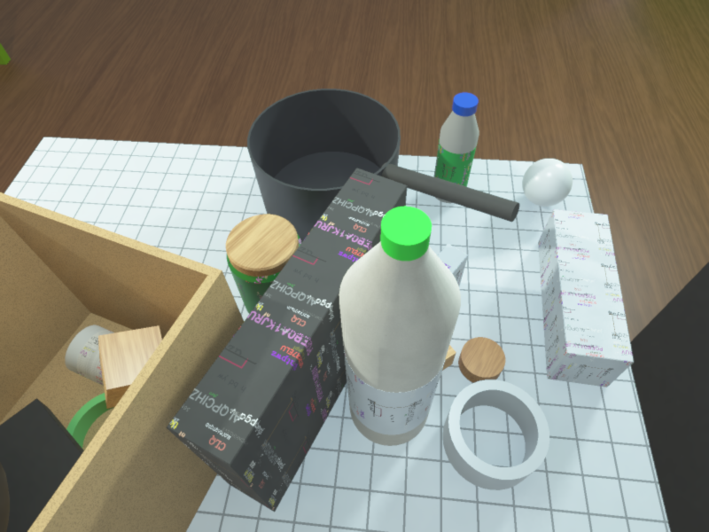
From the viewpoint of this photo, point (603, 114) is 186.8 centimeters away.
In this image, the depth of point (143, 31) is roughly 230.2 centimeters.
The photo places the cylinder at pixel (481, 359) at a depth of 54.8 centimeters.
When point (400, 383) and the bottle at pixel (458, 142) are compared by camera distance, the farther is the bottle at pixel (458, 142).
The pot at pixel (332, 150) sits 77.7 centimeters from the camera.
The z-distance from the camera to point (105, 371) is 42.5 centimeters.
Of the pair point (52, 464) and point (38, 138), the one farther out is point (38, 138).
